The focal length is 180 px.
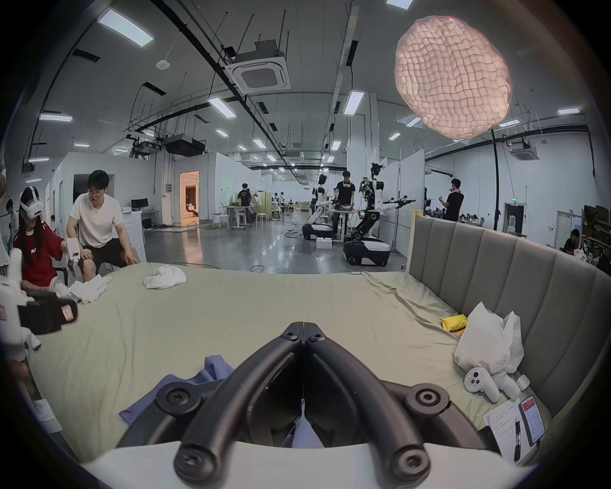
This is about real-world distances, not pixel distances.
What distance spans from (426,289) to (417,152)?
2412 mm

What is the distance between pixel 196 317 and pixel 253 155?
25.266 feet

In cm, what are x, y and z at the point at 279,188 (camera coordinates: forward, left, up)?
(652.9, 99.2, 211.7)

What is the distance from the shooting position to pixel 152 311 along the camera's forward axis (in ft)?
1.67

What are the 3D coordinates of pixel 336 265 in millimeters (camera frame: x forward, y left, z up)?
(2554, -437, -300)

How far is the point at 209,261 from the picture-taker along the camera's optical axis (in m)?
2.53

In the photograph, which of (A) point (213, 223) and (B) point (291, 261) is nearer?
(B) point (291, 261)

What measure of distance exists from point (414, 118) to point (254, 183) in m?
6.76

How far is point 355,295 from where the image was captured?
75.4cm

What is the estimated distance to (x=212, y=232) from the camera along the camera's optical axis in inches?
189.19

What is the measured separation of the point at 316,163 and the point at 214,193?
422.0 centimetres

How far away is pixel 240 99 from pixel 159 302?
484.0 centimetres

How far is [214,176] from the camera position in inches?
236.06

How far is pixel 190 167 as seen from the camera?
5859 millimetres

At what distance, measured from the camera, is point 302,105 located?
17.107ft

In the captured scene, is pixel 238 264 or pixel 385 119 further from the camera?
pixel 385 119

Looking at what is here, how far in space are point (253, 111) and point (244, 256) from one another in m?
4.76

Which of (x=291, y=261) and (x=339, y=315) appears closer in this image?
(x=339, y=315)

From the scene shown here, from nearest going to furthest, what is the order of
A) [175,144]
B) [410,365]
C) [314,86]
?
[410,365] → [314,86] → [175,144]

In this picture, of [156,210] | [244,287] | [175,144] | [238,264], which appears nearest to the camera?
[244,287]

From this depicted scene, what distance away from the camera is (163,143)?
181.84 inches

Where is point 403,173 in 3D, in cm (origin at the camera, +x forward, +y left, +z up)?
(275.6, -174.2, 126.3)

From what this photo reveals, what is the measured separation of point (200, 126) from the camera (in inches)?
207.40
